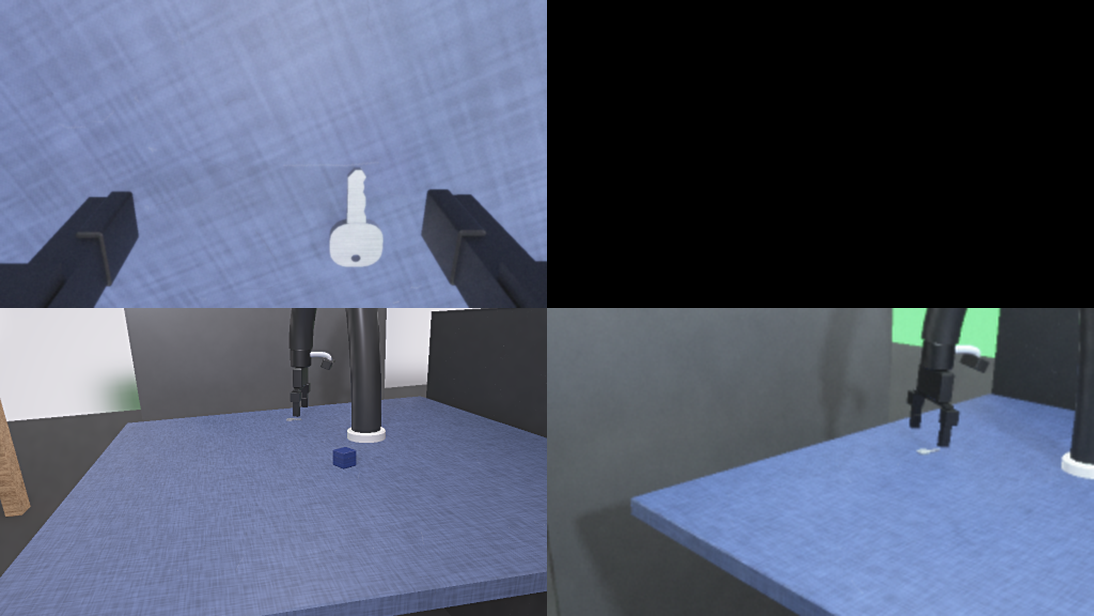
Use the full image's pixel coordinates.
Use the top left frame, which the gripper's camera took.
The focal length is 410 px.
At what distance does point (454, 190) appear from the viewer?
0.161 meters

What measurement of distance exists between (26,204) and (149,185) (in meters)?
0.054

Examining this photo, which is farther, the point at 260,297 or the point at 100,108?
the point at 260,297

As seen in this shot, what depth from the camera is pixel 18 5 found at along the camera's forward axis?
0.454 ft

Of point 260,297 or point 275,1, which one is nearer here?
point 275,1

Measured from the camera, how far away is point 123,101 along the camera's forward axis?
0.151m

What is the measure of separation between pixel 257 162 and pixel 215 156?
16mm

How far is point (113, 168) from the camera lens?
0.162m

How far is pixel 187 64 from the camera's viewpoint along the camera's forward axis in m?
0.144

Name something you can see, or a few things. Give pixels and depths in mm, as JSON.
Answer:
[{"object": "key", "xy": [355, 229], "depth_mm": 165}]

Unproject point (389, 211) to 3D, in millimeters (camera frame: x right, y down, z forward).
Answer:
(47, 23, 166)

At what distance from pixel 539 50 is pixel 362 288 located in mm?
116

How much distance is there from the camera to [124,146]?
0.158 metres

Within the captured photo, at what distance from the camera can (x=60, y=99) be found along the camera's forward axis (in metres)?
0.151

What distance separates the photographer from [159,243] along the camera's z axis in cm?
17.6

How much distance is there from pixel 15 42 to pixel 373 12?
0.406 feet

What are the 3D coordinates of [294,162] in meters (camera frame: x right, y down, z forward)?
(0.008, 0.003, 0.158)

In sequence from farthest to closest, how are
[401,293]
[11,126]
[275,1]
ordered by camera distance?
[401,293]
[11,126]
[275,1]
